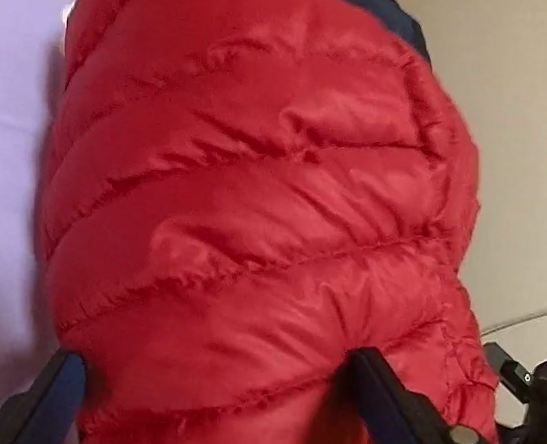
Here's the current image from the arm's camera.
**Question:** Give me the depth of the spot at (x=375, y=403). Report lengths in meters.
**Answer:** 0.092 m

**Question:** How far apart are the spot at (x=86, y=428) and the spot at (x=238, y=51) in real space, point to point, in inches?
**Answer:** 5.0 in

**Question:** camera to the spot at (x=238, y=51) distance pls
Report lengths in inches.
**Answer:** 4.7 in

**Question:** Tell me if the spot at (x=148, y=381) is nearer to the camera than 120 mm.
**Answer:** yes

